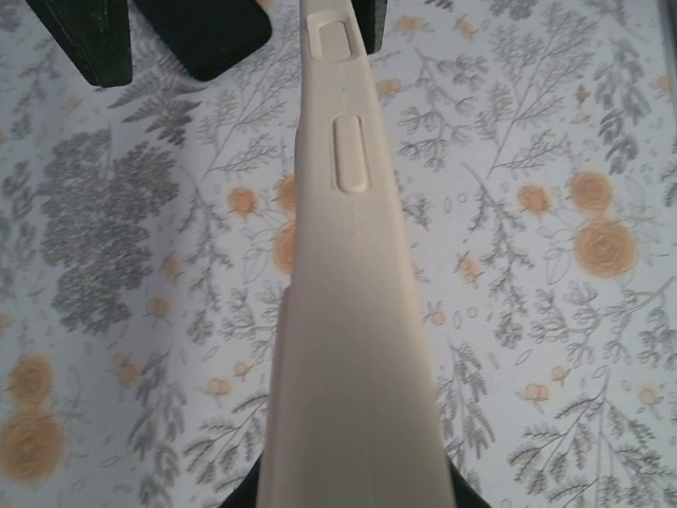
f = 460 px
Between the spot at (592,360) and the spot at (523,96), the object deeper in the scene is the spot at (523,96).
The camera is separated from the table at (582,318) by 293 mm.
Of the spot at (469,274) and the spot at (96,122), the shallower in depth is the spot at (469,274).
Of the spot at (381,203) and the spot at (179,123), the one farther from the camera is the spot at (179,123).
